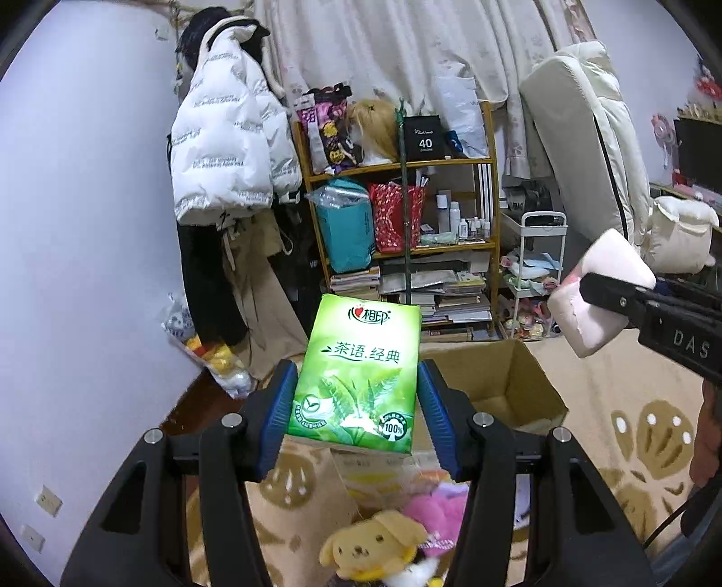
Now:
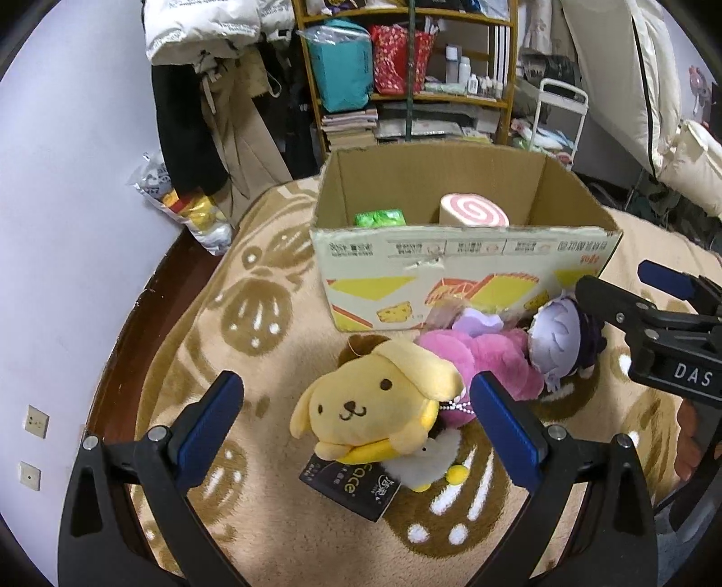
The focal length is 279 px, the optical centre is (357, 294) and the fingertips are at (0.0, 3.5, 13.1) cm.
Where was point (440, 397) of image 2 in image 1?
[415, 544]
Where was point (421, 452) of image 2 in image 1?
[407, 572]
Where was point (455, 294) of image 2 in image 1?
[431, 477]
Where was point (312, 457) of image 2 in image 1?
[333, 576]
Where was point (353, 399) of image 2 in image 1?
[360, 545]
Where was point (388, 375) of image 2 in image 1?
[381, 533]
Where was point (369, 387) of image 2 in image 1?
[369, 540]
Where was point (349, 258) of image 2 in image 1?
[355, 465]
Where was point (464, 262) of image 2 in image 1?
[433, 463]
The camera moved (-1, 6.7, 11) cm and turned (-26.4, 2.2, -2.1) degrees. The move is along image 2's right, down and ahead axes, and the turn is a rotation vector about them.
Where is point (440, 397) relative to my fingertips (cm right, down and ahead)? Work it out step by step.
In image 1: (415, 544)
Lens distortion: too large to triangulate
Depth by eye ≈ 12.4 cm
Right of the camera ≈ 4.0 cm
Down from the camera ≈ 5.0 cm
Offset = (right, down, depth) - fingertips = (4.0, 5.0, 12.4) - (0.0, 3.5, 13.1) = (4.0, 1.5, -0.7) cm
Would closing now pinch that exact spot? maybe
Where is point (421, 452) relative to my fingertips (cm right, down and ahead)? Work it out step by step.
In image 1: (407, 572)
Lens distortion: too large to triangulate
Depth by eye ≈ 15.3 cm
Right of the camera ≈ 4.1 cm
Down from the camera ≈ 10.0 cm
Offset = (right, down, depth) - fingertips = (4.1, 10.0, 15.3) - (0.0, 3.5, 13.1) = (4.1, 6.5, 2.2) cm
Would closing now pinch that exact spot? no
